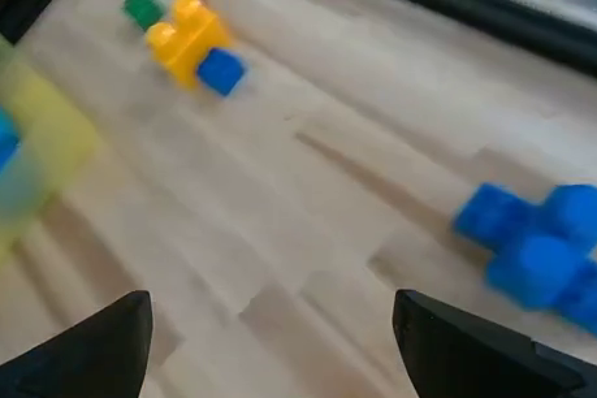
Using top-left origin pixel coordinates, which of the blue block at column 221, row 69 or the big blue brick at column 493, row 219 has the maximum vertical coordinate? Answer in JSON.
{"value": "the big blue brick"}
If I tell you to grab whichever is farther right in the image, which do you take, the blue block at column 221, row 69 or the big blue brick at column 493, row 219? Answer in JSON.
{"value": "the big blue brick"}
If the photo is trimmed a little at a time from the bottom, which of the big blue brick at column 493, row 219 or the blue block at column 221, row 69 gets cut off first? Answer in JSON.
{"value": "the big blue brick"}
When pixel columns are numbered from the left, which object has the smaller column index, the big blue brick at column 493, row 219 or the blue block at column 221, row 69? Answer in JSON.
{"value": "the blue block"}
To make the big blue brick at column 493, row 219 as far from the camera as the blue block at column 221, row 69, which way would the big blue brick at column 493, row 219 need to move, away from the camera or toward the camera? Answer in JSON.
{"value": "away from the camera"}
